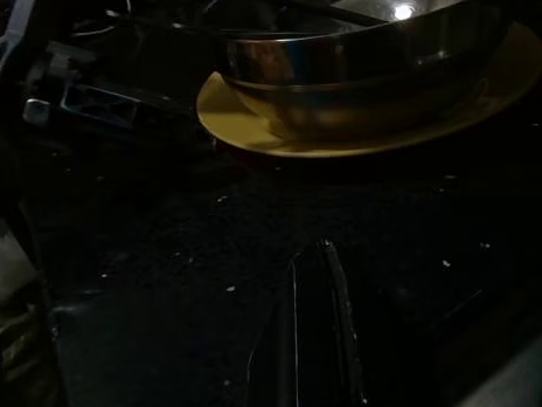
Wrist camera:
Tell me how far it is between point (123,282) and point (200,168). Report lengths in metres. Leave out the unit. 0.086
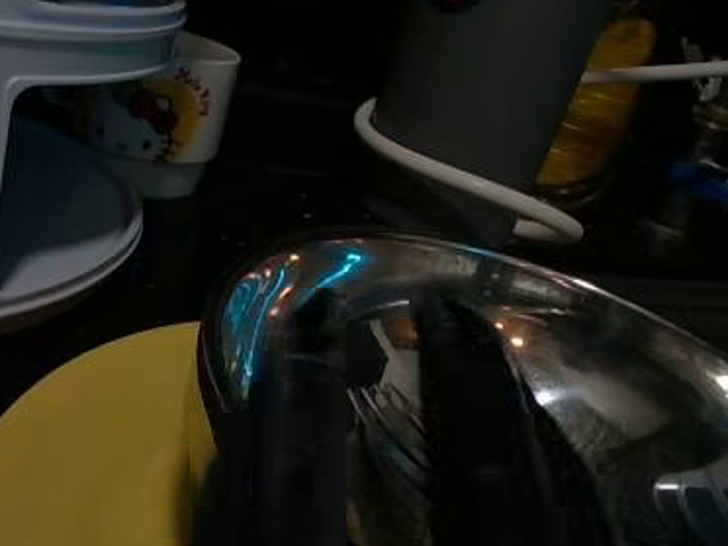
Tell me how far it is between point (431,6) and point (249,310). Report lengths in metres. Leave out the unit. 0.304
